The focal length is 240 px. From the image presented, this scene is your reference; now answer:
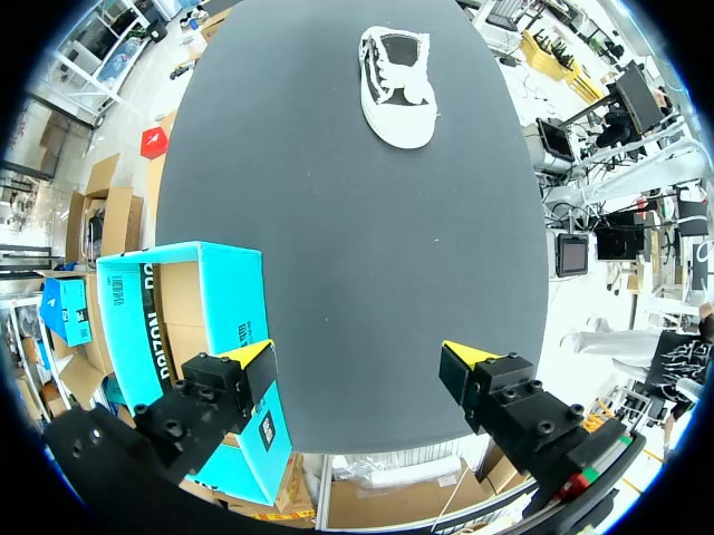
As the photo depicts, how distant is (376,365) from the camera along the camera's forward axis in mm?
314

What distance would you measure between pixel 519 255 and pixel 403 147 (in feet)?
0.818

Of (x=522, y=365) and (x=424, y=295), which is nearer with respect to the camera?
(x=522, y=365)

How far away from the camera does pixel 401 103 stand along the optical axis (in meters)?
0.259

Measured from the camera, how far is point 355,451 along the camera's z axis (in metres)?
0.315

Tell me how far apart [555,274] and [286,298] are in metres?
1.082

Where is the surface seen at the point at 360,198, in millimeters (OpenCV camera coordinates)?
(2, -85, 312)

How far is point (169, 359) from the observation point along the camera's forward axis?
0.292 meters

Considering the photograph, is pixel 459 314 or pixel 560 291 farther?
pixel 560 291

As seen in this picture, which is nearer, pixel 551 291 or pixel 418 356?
pixel 418 356

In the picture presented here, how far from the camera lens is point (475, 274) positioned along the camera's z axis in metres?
0.317

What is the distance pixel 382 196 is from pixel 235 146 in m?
0.247

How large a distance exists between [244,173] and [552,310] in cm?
174.1

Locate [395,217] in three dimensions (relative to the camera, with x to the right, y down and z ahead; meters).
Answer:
(0.049, -0.059, 0.313)

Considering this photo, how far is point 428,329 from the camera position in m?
0.316

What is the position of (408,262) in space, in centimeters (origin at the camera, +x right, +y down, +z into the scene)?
(6.7, 0.1, 31.4)

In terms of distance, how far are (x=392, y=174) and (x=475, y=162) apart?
0.142 metres

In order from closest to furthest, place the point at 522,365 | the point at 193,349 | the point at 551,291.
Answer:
the point at 522,365
the point at 193,349
the point at 551,291

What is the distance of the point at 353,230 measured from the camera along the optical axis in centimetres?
31.2

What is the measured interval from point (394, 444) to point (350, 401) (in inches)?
5.02

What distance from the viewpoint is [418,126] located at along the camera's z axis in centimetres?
27.9

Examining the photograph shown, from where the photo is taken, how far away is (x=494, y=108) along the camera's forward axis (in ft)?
1.043

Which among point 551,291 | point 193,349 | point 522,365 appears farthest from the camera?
point 551,291
